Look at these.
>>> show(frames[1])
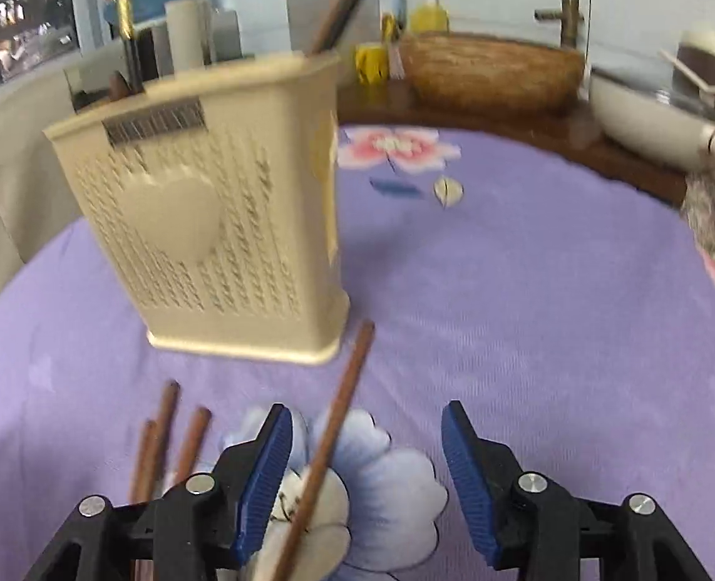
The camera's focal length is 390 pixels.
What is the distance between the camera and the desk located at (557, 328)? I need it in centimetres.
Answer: 21.6 cm.
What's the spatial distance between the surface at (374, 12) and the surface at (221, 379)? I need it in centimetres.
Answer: 110.6 cm.
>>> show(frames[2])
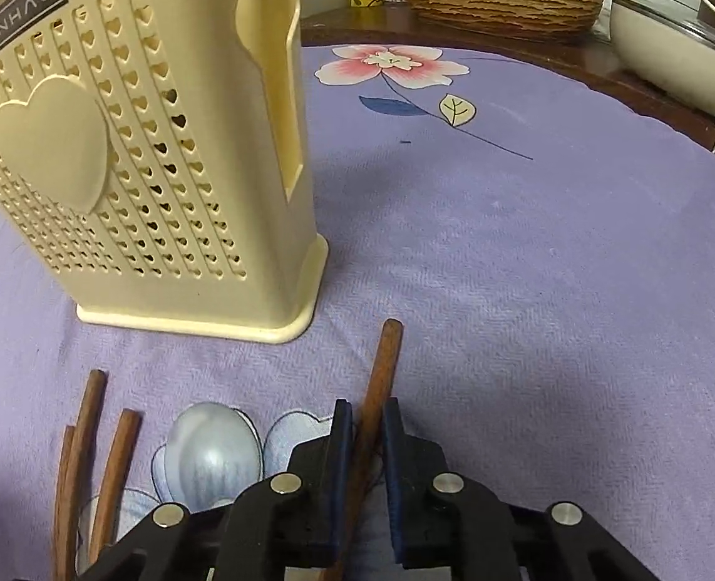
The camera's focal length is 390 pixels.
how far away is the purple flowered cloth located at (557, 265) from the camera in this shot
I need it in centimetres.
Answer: 16.3 cm.
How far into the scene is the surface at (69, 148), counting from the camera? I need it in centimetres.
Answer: 8.3 cm.
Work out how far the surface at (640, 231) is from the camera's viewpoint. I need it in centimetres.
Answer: 17.2 cm.
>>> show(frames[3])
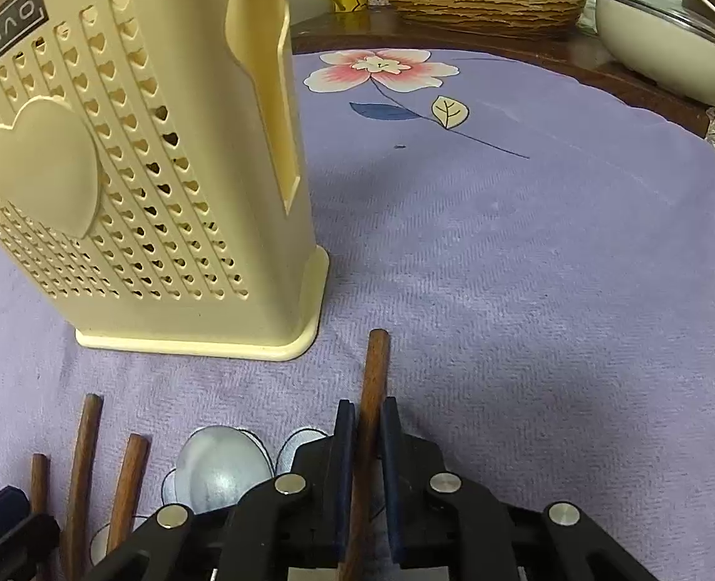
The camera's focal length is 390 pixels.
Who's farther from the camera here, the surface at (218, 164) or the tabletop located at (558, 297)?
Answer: The tabletop located at (558, 297).
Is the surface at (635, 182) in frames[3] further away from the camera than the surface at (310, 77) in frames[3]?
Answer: No.
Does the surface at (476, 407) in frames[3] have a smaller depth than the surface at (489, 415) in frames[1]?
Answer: Yes.
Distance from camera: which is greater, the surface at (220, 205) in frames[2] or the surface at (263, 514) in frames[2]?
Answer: The surface at (220, 205) in frames[2].
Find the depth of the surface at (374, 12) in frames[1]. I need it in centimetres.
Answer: 89.9 cm.
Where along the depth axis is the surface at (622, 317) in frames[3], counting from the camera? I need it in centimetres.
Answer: 13.6 cm.
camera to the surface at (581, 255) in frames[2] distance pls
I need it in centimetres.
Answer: 16.5 cm.
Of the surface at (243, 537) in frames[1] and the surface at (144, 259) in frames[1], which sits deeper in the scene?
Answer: The surface at (144, 259) in frames[1].
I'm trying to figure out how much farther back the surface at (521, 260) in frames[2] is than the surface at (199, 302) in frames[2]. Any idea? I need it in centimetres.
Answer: 2.5 cm.
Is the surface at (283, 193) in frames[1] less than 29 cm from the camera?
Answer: Yes.
